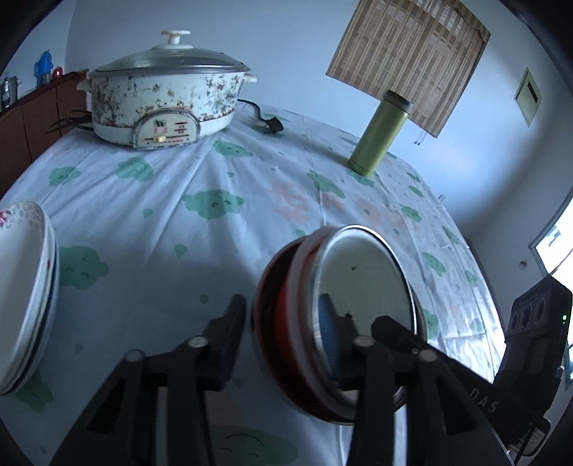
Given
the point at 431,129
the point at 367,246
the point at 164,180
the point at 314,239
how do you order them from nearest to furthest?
the point at 314,239
the point at 367,246
the point at 164,180
the point at 431,129

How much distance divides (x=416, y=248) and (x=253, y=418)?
32.6 centimetres

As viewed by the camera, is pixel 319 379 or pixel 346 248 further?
pixel 346 248

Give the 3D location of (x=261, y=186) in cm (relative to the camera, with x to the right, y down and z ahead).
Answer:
(-2.3, -7.4, 26.9)

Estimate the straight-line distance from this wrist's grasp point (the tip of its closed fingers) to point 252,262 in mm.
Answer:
70

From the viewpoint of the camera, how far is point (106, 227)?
0.161m

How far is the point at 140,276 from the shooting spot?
0.149 m

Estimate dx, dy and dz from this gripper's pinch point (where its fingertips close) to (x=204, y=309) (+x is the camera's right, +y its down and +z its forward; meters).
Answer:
(-0.057, 0.013, 0.023)

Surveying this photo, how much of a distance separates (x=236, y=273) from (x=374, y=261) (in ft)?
0.368

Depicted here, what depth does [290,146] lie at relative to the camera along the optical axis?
377mm

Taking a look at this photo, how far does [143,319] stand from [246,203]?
0.162 metres

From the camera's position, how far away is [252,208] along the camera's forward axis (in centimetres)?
23.7

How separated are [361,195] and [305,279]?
288 millimetres

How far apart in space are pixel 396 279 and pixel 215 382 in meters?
0.148

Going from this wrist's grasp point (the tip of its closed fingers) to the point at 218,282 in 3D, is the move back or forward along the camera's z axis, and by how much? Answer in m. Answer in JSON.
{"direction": "forward", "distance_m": 0.041}

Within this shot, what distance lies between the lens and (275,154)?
0.335m

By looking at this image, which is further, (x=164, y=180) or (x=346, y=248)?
(x=164, y=180)

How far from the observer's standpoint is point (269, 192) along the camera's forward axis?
0.265 meters

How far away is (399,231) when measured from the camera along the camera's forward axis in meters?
0.316

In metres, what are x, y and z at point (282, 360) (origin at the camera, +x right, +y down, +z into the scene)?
(0.001, 0.058, 0.099)

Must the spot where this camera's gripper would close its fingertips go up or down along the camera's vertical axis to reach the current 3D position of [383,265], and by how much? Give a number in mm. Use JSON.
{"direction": "up", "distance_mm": 19}

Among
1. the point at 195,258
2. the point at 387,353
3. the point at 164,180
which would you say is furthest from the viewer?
the point at 164,180

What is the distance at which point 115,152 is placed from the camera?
22.8 cm

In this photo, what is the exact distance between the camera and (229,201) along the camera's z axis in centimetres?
23.2

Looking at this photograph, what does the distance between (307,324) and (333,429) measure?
0.111 meters

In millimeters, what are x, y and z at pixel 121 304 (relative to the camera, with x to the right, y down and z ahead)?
(-120, 45, 129)

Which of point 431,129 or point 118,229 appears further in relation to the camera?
point 431,129
